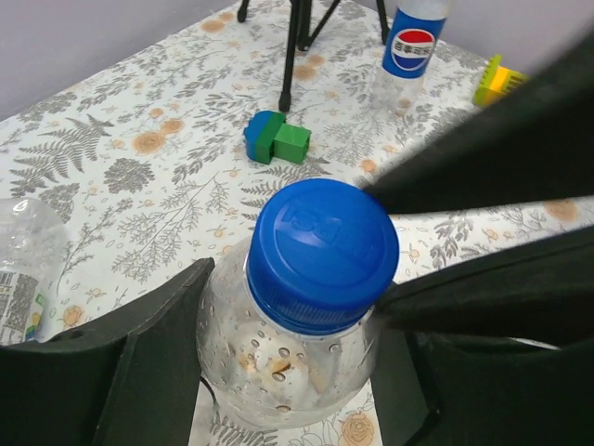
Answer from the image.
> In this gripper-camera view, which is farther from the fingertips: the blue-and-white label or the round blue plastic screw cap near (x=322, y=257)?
blue-and-white label
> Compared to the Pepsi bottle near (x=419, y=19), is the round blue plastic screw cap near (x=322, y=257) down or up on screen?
down
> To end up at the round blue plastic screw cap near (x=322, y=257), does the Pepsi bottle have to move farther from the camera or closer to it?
closer
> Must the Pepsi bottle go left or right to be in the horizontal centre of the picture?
left
